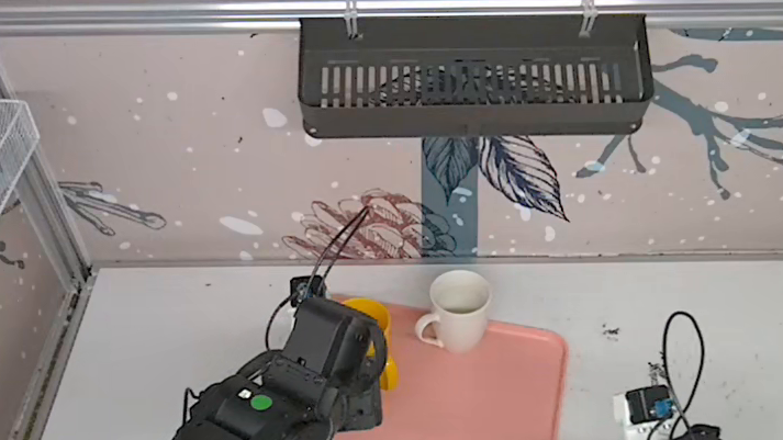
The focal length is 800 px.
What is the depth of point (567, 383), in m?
1.084
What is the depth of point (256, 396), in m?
0.584
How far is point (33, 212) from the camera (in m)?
1.166
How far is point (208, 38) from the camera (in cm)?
100.7
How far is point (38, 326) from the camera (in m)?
1.187
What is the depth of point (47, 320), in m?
1.218
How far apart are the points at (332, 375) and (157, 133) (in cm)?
62.8
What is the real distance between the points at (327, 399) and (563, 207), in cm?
69.4
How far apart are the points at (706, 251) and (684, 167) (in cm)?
17.7
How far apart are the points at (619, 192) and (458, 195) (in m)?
0.241
